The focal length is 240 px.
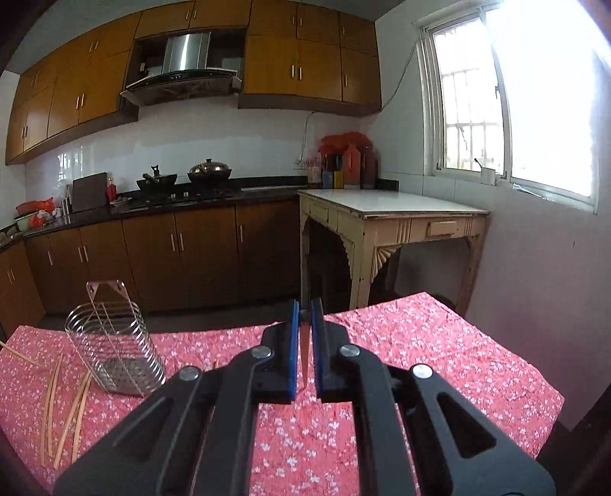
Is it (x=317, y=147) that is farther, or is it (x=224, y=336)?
(x=317, y=147)

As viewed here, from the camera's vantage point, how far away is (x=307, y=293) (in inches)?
60.66

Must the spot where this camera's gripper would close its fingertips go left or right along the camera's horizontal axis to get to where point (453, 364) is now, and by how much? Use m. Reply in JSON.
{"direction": "right", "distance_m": 0.268}

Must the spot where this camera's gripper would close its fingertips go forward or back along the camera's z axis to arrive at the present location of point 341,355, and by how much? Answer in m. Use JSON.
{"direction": "back", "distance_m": 0.052}

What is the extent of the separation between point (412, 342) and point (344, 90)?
1755mm

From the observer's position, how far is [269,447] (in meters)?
0.21

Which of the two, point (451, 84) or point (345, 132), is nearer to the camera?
point (451, 84)

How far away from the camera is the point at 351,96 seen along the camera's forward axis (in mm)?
1504

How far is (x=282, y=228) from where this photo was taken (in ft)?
4.79

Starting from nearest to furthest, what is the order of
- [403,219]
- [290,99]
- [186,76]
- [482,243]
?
[403,219]
[482,243]
[186,76]
[290,99]

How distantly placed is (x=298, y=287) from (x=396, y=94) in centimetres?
165.3

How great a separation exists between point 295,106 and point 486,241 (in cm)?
166.9

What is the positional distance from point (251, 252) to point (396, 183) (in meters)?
1.16

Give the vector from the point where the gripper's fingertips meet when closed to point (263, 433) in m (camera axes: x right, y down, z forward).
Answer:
(-0.054, 0.198, 0.099)

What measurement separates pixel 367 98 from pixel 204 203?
1460 mm

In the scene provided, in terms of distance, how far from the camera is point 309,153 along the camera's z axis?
191.9 cm

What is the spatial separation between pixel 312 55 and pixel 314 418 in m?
1.96

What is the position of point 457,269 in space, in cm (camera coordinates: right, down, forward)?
(92.7, 12.7, 120.9)

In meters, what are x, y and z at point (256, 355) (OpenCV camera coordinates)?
(-0.017, 0.038, 0.076)

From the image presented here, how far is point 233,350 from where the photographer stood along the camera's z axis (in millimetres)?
380

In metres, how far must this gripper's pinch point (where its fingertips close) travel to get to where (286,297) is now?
1.58

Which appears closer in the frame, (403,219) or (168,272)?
(403,219)

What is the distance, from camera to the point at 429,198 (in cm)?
123.0

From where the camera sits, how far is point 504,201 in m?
0.82

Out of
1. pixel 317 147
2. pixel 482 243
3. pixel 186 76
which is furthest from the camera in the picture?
pixel 317 147

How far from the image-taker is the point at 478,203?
3.195 ft

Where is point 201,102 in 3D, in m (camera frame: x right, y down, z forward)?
(-0.832, -1.185, 1.487)
